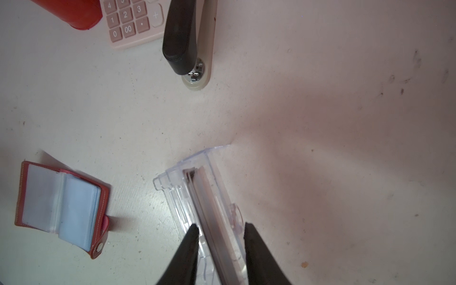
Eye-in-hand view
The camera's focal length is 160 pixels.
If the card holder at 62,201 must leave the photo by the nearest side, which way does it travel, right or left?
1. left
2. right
1
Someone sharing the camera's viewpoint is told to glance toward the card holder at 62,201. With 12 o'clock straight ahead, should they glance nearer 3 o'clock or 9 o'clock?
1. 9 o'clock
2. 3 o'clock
1
